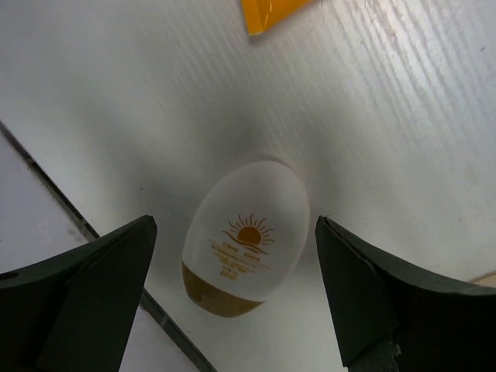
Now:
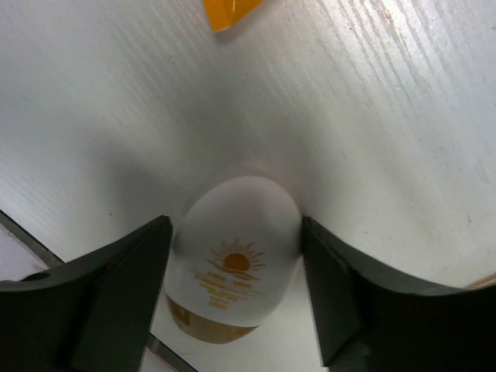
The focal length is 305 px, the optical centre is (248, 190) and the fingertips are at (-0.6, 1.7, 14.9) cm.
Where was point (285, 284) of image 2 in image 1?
[290, 261]
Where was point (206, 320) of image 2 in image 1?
[216, 290]
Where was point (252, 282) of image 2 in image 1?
[261, 256]
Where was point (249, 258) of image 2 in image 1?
[260, 232]
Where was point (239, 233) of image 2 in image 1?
[254, 208]
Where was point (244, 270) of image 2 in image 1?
[255, 243]
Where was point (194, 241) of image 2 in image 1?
[214, 213]
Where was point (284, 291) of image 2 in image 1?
[289, 267]
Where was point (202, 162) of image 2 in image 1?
[227, 147]
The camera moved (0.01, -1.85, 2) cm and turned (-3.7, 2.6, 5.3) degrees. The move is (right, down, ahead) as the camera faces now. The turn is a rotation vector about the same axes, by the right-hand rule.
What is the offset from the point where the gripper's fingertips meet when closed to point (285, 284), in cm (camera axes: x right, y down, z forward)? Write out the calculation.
In image 1: (290, 261)
Lens distortion: small
Corrected for the turn = (290, 261) rotated by (3.7, -2.6, -5.3) degrees = (281, 237)
Shift in y = 237 - 284 = -47 px
Pixels from centre = 237 - 190 = 47 px
Depth = (focal length * move down - pixels from centre * move ahead) / shift = (305 * (-1.85) - 47 * 2) / (-47) = (-564.25 - 94) / (-47) = -658.25 / (-47) = 14.0 cm
Right of the camera = (x - centre x) * depth / focal length = (285 - 248) * 14.0 / 305 = 1.7 cm
Down from the camera = (y - centre y) * depth / focal length = (284 - 190) * 14.0 / 305 = 4.3 cm
Offset = (right, down, depth) - fingertips = (1.7, 4.3, 14.0) - (-0.6, 1.7, 14.9) = (2.3, 2.6, -0.9) cm
Between the fingers? maybe
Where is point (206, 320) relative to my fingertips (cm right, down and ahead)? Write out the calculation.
In image 1: (216, 290)
Lens distortion: small
Corrected for the turn = (216, 290) rotated by (3.7, -2.6, -5.3) degrees = (211, 272)
Shift in y = 272 - 320 = -48 px
Pixels from centre = 272 - 190 = 82 px
Depth = (focal length * move down - pixels from centre * move ahead) / shift = (305 * (-1.85) - 82 * 2) / (-48) = (-564.25 - 164) / (-48) = -728.25 / (-48) = 15.2 cm
Right of the camera = (x - centre x) * depth / focal length = (206 - 248) * 15.2 / 305 = -2.1 cm
Down from the camera = (y - centre y) * depth / focal length = (320 - 190) * 15.2 / 305 = 6.5 cm
Offset = (right, down, depth) - fingertips = (-2.1, 6.5, 15.2) - (-0.6, 1.7, 14.9) = (-1.5, 4.8, 0.3) cm
Between the fingers? no
